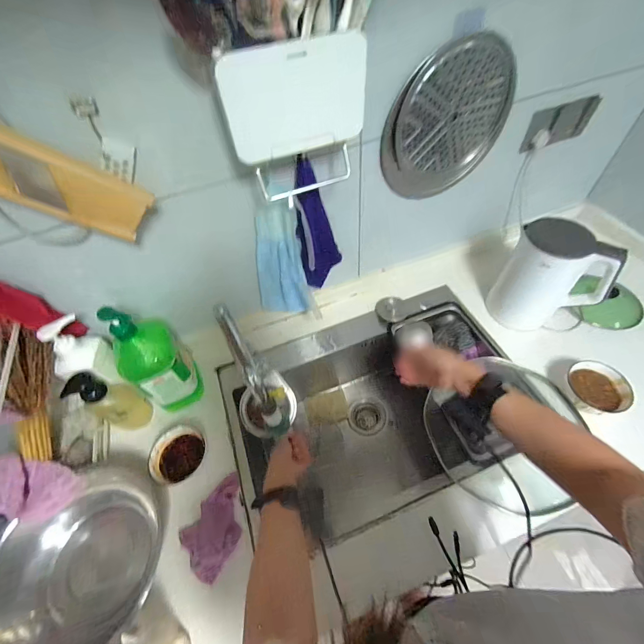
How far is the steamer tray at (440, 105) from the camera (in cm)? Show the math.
Opposite edges: (502, 36), (396, 194)
Physical span: about 37.0 cm
Span in the image = sqrt((502 - 396)^2 + (194 - 36)^2) = 190 px
Focal length: about 320 px
Distance = focal length * physical span / span in the image = 320 * 37.0 / 190 = 62.3 cm
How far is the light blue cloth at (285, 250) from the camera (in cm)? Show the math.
Opposite edges: (271, 202), (287, 312)
Physical span: about 24.4 cm
Span in the image = sqrt((287 - 271)^2 + (312 - 202)^2) = 111 px
Distance = focal length * physical span / span in the image = 320 * 24.4 / 111 = 70.3 cm
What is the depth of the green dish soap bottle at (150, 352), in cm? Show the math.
Opposite edges: (104, 306), (182, 408)
Physical span: about 26.5 cm
Span in the image = sqrt((182 - 104)^2 + (408 - 306)^2) = 128 px
Distance = focal length * physical span / span in the image = 320 * 26.5 / 128 = 66.2 cm
